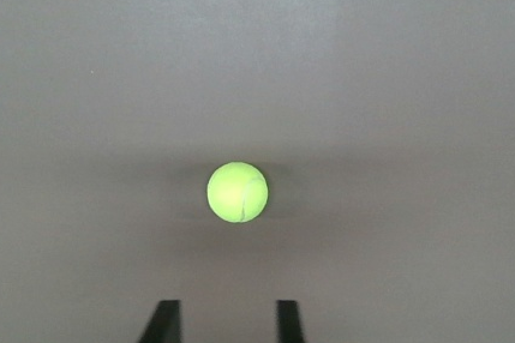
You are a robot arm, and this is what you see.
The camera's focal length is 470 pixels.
I'm wondering whether the yellow-green tennis ball near (237, 187) is less wide than 100 millimeters. Answer in JSON.
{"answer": true}
What's the range from the camera to the yellow-green tennis ball near (237, 187), in millimetres? Answer in JSON.
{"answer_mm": 460}
